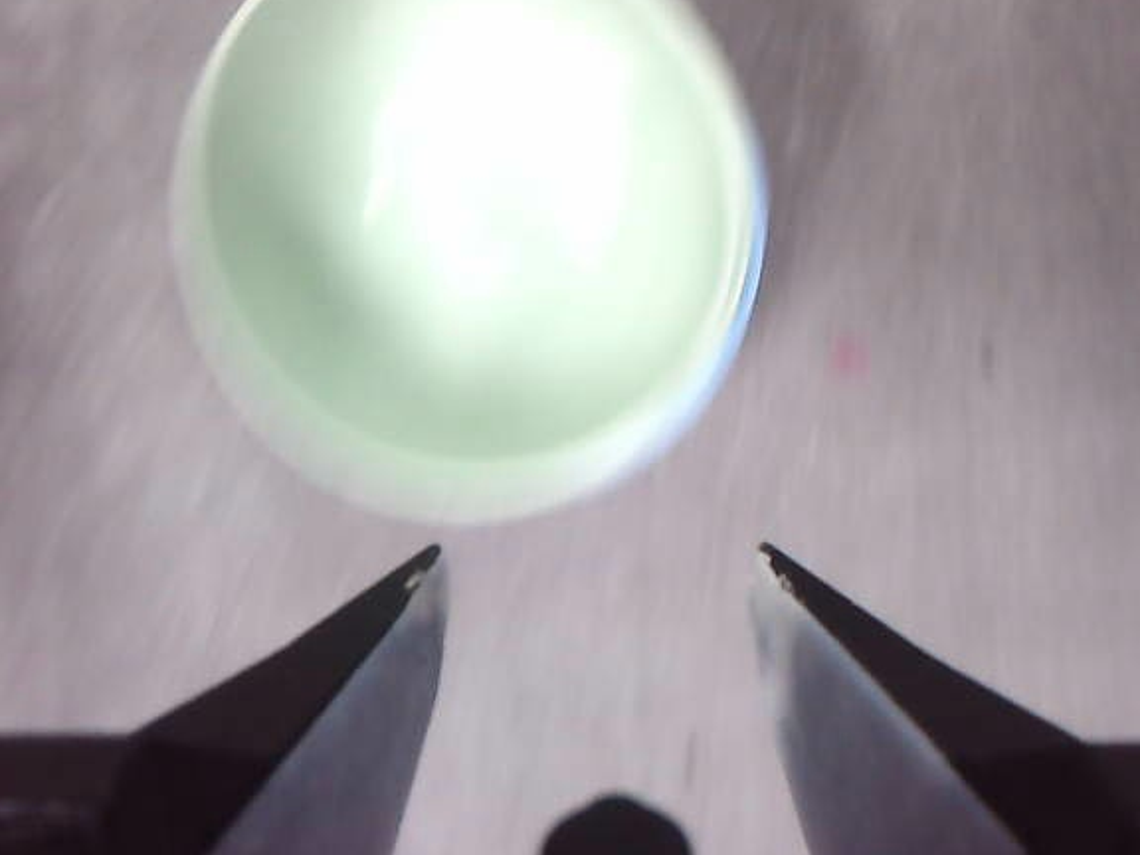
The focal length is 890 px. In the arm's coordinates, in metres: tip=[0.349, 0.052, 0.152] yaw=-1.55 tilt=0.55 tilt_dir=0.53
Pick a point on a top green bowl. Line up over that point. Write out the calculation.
Top green bowl: at (472, 212)
Spot straight below the gripper: (731, 532)
Gap right in the image ≈ -0.081 m
Gap up in the image ≈ 0.100 m
Image right, in the arm's axes = (cos(yaw), sin(yaw)) = (cos(-1.55), sin(-1.55)) = (0.021, -1.000)
Image up, in the arm's axes = (-sin(yaw), cos(yaw)) = (1.000, 0.021)
Move = gap right × image right + gap up × image up = -0.081 × (0.021, -1.000) + 0.100 × (1.000, 0.021) = (0.098, 0.083) m
Goal = tip + move = (0.349, 0.052) + (0.098, 0.083) = (0.447, 0.135) m
Length of the move = √(0.098² + 0.083²) = 0.128 m
Lined up already (within 0.02 m)? 0.128 ≥ 0.02, so no
